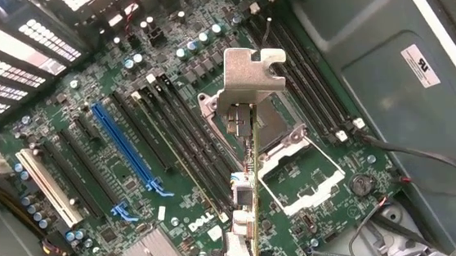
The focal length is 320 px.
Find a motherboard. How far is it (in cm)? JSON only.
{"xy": [123, 159], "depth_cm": 31.5}
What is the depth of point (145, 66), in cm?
31.0
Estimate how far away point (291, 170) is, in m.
0.32
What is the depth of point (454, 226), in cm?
29.8
